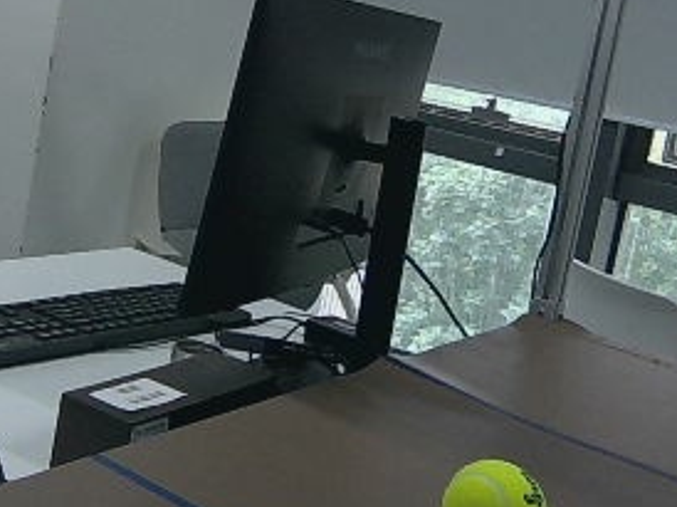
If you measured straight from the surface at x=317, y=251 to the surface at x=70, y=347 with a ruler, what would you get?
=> 0.29 m
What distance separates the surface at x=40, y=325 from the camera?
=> 1.31 m
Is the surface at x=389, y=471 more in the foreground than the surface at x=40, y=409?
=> yes
